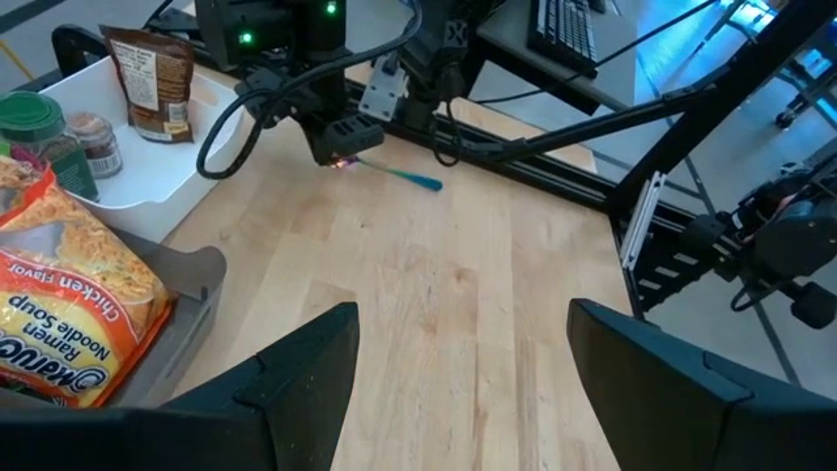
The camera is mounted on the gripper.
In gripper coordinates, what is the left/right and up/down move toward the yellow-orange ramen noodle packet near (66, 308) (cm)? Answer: Aligning the claw with the yellow-orange ramen noodle packet near (66, 308) in gripper coordinates takes 24.9 centimeters to the left and 8.3 centimeters down.
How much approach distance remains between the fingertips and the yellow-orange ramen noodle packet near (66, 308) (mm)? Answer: Approx. 151 millimeters.
